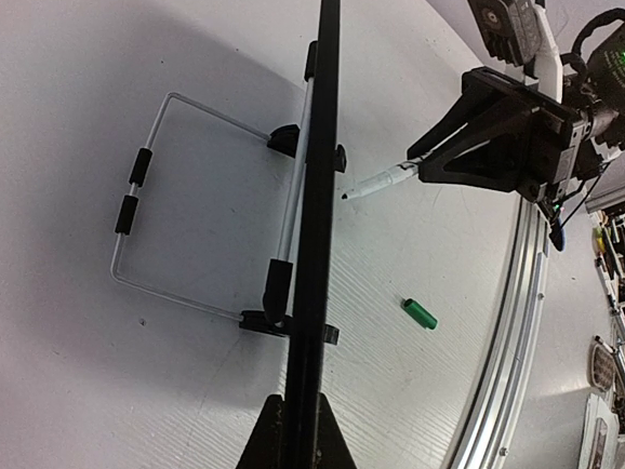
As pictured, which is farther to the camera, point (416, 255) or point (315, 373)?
point (416, 255)

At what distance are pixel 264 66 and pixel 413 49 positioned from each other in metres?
0.30

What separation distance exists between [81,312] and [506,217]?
55.0 cm

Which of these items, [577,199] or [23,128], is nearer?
[23,128]

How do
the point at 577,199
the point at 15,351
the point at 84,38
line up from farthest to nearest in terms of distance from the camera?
the point at 577,199 → the point at 84,38 → the point at 15,351

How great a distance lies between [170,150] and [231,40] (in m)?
0.15

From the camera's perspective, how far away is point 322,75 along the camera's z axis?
0.08 m

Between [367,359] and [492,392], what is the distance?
197mm

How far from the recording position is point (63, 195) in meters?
0.21

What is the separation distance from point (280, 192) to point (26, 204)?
201 millimetres

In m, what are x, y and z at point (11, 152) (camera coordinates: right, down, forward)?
(-0.214, -0.056, 0.196)

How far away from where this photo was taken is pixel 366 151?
0.38m

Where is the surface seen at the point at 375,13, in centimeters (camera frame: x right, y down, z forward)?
(10.1, -34.0, 49.3)

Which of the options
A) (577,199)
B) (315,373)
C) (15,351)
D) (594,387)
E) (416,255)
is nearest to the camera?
(315,373)

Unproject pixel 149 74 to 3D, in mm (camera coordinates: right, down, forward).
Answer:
(-138, -136, 271)

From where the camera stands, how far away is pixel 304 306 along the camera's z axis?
0.200 ft

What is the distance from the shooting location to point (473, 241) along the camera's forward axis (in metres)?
0.44

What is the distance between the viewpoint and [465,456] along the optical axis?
1.077 feet

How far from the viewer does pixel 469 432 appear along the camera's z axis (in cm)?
34.3

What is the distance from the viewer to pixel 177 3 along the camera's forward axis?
1.002 ft

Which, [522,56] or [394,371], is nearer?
[522,56]

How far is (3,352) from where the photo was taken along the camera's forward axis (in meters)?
0.17

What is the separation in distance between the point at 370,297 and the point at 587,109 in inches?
9.62
